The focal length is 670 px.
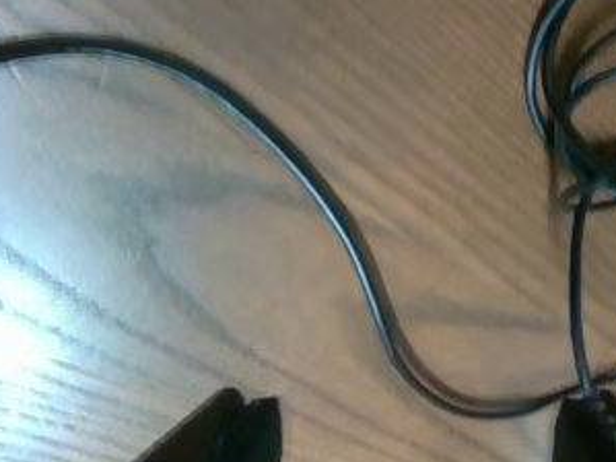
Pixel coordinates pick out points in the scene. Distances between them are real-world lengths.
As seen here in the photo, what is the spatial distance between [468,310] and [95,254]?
0.508ft

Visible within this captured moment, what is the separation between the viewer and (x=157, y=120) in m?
0.224

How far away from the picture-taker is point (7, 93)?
21.0 cm

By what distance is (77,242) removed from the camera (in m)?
0.236

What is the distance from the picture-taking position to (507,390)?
0.326 metres

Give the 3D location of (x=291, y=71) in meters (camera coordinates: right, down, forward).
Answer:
(-0.005, -0.054, 0.226)

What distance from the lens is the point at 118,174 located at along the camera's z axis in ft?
0.751

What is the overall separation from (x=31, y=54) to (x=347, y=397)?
0.183 metres

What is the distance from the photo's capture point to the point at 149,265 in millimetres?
246

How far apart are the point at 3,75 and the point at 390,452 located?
0.748 feet

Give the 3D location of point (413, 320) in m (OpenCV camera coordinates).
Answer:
(0.046, 0.039, 0.290)

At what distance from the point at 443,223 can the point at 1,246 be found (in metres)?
0.157

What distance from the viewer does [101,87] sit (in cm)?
21.5

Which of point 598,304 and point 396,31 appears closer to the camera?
point 396,31

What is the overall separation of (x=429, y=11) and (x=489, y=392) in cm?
18.9

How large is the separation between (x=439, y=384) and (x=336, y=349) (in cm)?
6.0

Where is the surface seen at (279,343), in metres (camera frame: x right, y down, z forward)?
(-0.010, 0.045, 0.276)

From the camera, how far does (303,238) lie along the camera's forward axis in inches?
10.11

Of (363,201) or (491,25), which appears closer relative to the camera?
(491,25)

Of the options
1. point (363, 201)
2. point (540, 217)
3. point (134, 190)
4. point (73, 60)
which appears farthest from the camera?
point (540, 217)

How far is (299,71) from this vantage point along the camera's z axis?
0.227 m

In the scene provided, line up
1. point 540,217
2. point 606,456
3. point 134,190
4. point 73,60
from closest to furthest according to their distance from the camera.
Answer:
1. point 606,456
2. point 73,60
3. point 134,190
4. point 540,217

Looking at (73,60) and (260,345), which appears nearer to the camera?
(73,60)
